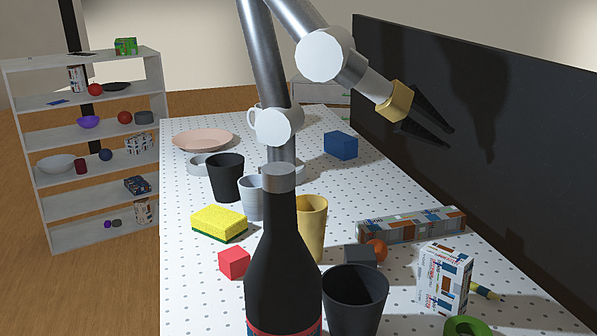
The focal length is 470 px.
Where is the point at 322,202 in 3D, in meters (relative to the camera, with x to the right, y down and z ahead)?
(0.039, 0.057, 0.785)

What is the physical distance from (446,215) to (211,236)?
43.3 cm

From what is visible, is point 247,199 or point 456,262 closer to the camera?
point 456,262

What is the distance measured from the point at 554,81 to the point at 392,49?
1.995 ft

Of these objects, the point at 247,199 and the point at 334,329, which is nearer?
the point at 334,329

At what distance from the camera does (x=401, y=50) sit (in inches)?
50.87

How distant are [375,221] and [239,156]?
33.4 cm

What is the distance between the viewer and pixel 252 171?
114.6cm

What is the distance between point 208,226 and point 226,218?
0.114 ft

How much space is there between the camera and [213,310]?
690 millimetres

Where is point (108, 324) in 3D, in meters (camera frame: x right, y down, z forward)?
(-0.739, 0.609, 1.839)

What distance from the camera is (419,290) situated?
685 mm

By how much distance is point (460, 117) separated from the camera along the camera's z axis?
1.062 metres

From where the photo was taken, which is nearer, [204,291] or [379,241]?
[204,291]

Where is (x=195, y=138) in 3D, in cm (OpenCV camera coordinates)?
(-29.5, -8.5, 135.2)

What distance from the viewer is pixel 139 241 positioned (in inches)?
93.93

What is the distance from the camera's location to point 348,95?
278.0 centimetres

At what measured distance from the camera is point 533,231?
878 mm

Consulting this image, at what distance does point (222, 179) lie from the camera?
3.161 ft

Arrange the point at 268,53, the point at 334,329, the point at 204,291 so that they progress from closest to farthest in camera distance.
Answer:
the point at 334,329 → the point at 204,291 → the point at 268,53

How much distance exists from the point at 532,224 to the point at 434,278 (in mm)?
333

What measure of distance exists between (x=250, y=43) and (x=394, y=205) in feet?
1.462

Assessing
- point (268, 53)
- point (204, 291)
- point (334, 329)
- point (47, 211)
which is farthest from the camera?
point (47, 211)
